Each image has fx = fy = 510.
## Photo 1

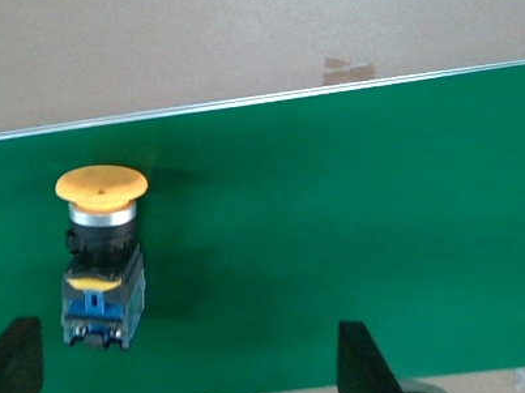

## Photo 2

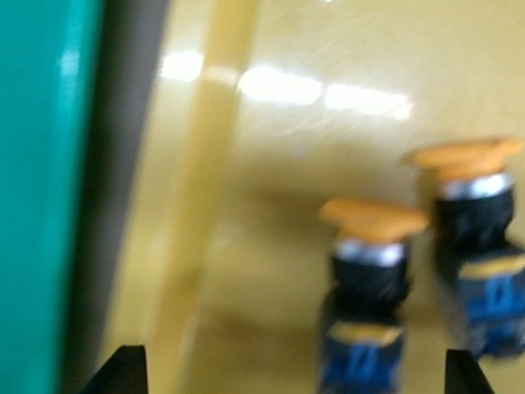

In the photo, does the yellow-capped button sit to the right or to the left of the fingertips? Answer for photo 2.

Right.

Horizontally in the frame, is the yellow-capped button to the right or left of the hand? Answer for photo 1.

Left.

